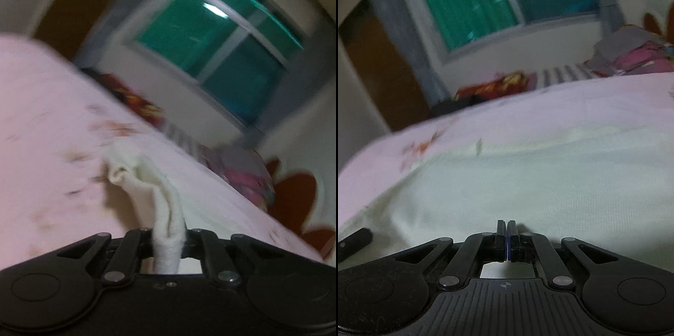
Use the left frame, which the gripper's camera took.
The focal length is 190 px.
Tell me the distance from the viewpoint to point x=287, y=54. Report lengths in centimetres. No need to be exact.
149 cm.

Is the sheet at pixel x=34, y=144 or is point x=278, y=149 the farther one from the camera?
Point x=278, y=149.

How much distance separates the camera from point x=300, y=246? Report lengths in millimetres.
639 mm.

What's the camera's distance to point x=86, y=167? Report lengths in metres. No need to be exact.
0.23 m.

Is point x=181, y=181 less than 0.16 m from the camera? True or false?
False.

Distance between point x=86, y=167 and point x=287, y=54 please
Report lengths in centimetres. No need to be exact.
223 cm.

